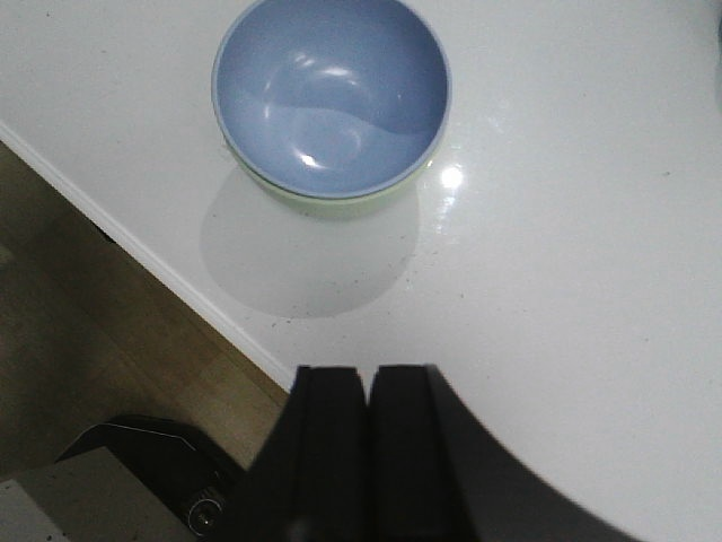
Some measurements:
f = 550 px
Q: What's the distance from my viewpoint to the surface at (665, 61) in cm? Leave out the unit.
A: 41.5
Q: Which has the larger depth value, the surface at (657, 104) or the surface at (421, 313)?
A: surface at (657, 104)
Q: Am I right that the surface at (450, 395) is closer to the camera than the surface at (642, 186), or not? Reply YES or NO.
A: YES
